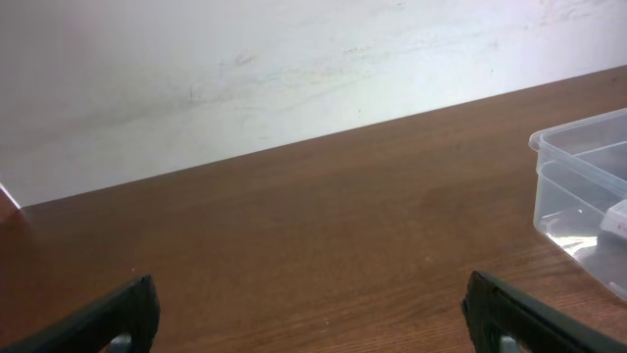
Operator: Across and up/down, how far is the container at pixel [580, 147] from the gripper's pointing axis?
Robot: 24.6cm to the right; 3.1cm down.
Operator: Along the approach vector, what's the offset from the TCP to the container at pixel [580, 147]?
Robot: 20.4cm.
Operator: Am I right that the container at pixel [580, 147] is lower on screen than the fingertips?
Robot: No.
